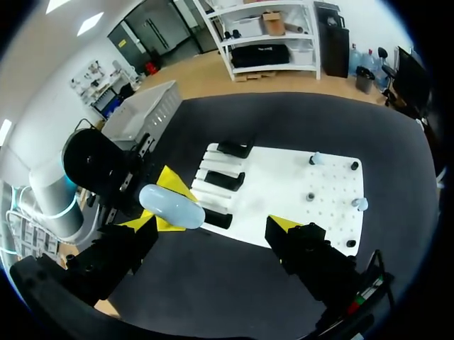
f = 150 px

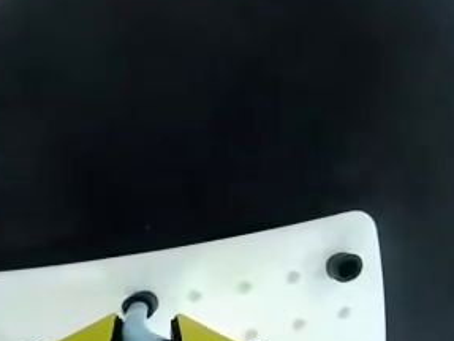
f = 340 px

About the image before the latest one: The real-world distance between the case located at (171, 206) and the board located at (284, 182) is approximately 17.3 centimeters.
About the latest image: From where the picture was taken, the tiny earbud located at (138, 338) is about 9.4 centimeters away.
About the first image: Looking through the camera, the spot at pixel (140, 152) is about 17.2 centimeters away.
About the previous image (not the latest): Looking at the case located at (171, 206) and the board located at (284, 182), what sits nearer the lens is the case.
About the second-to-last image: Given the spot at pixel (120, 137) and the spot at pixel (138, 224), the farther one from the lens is the spot at pixel (120, 137).
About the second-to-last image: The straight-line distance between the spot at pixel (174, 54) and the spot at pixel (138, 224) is 436.1 centimeters.
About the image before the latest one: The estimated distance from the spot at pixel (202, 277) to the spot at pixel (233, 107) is 35.8 centimeters.
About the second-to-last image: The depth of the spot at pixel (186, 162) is 30.9 centimeters.
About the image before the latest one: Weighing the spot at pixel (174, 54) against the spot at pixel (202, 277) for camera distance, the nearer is the spot at pixel (202, 277).
